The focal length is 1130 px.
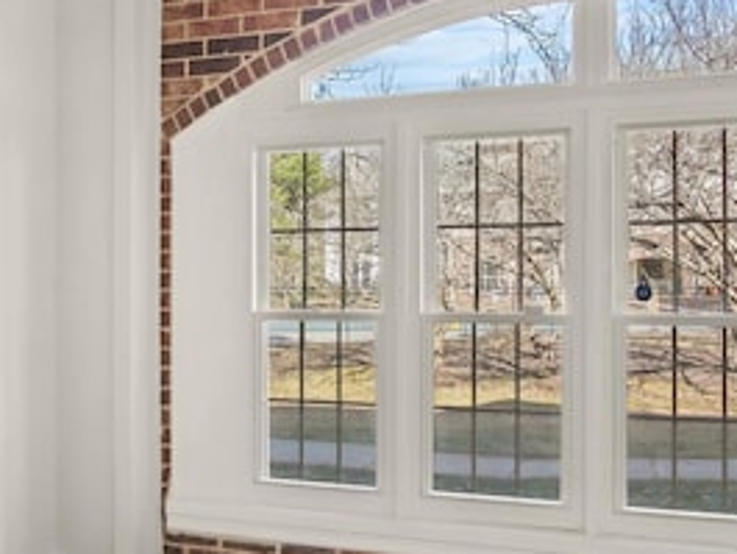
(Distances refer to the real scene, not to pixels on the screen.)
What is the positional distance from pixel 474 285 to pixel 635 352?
2.32 feet

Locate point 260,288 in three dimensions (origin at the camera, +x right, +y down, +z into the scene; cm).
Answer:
(-48, 5, 495)

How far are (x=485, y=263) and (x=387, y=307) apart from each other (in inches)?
17.7

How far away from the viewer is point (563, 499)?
4.40 m

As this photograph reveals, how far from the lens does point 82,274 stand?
16.9 ft

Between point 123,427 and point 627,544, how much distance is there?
2248 millimetres

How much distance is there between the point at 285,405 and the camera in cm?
492

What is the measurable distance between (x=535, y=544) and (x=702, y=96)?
183 cm

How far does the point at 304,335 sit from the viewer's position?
4.88 meters

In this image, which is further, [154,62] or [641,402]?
[154,62]

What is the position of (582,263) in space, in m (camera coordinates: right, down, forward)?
(0.84, -0.05, 4.39)

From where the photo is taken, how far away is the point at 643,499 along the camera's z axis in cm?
430

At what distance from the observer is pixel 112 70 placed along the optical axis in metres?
5.11

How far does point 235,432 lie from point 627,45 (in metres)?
2.31

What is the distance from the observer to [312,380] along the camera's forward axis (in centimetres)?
486

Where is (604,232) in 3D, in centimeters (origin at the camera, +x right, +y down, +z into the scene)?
(92, -17, 435)

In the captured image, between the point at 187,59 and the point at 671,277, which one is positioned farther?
the point at 187,59

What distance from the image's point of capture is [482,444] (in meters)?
4.59

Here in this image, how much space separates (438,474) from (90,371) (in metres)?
1.67

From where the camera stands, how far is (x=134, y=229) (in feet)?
16.6
